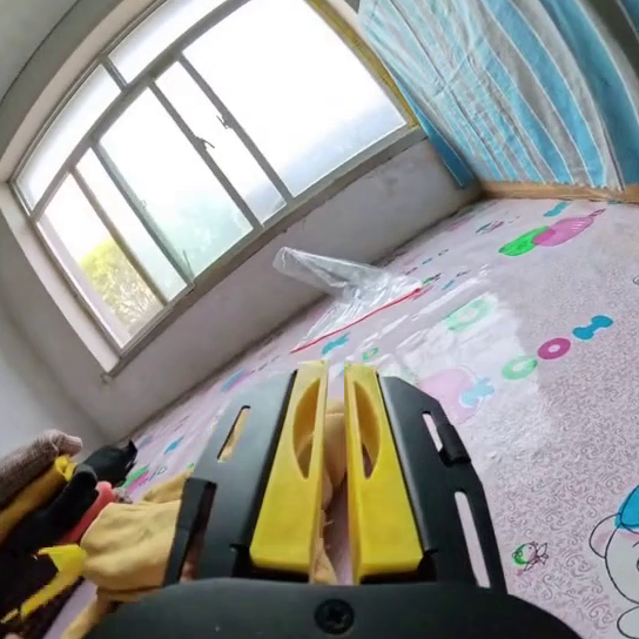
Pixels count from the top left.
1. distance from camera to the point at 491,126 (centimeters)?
105 centimeters
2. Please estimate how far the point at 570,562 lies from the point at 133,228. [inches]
125 inches
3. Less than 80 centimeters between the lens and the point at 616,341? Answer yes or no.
yes
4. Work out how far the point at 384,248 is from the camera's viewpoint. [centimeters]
208 centimeters
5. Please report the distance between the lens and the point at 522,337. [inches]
19 inches
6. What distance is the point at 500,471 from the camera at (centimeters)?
30 centimeters
